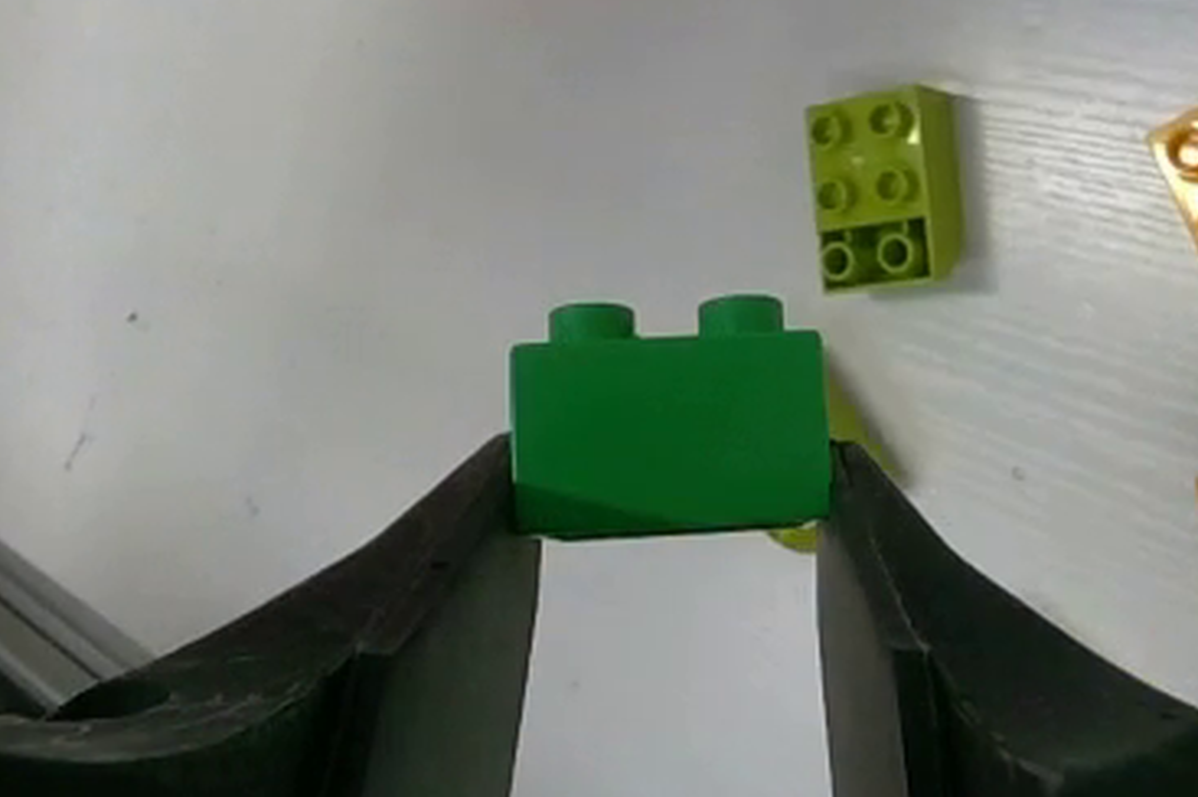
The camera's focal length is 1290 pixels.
A person faces the camera. To push the dark green lego located at (667, 429) toward the lime lego located at (886, 184), which way should they slide it, their right or left? Answer: left
If the dark green lego located at (667, 429) were slid straight toward the lime lego located at (886, 184), would it move right or left across the image? Answer: right
Viewed upside down, would the dark green lego located at (667, 429) look lower in the photo than the lime lego located at (886, 184)? Answer: no
If the camera's view of one object were obstructed by the other after lining them up, which would be doing the obstructing, the lime lego located at (886, 184) or the dark green lego located at (667, 429)? Answer: the dark green lego
Suppose the image is mirrored top-to-bottom; is the lime lego located at (886, 184) then positioned higher in it than the dark green lego located at (667, 429)? Answer: no
